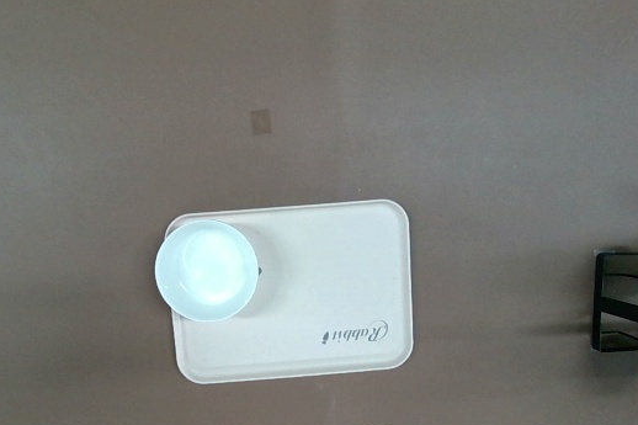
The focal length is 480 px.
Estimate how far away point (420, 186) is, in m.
0.601
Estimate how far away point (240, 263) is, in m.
0.585
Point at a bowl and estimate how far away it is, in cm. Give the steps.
Pixel: (207, 261)
Endpoints: (155, 271), (258, 271)
Size in pixels = 258 - 155 = 103 px
Physical size ≈ 11.9 cm
Depth = focal length × physical size / size in pixels = 480 × 11.9 / 103 = 55.5 cm
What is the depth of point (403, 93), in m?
0.586
